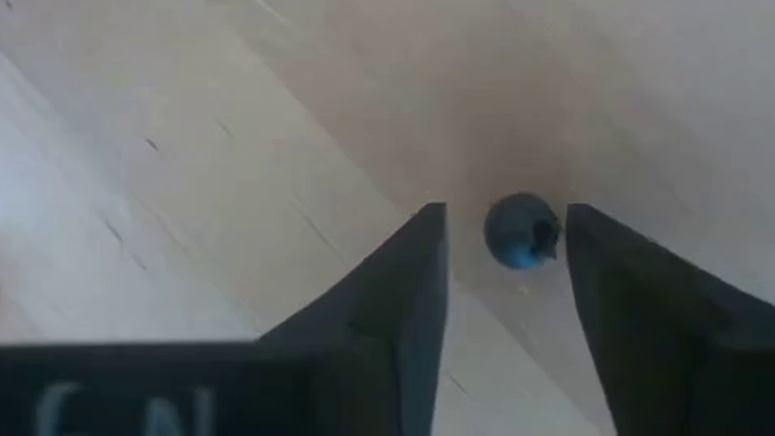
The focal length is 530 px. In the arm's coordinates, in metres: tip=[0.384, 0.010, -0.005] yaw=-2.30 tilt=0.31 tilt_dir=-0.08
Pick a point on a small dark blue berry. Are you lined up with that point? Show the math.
Small dark blue berry: pixel (519, 230)
Where the gripper would land: (515, 231)
Error right in the image: about 0.001 m
Error up in the image: about 0.002 m
Image right, in the arm's axes = (cos(yaw), sin(yaw)) = (cos(-2.30), sin(-2.30)) = (-0.666, -0.746)
Image up, in the arm's axes = (-sin(yaw), cos(yaw)) = (0.746, -0.666)
Move = error right * image right + error up * image up = 0.001 * (-0.666, -0.746) + 0.002 * (0.746, -0.666) = (0.001, -0.002) m
Goal = tip + move = (0.384, 0.010) + (0.001, -0.002) = (0.385, 0.008) m
Length of the move = sqrt(0.001^2 + (-0.002)^2) = 0.002 m
Lined up (within 0.02 m)? 0.002 < 0.02, so yes
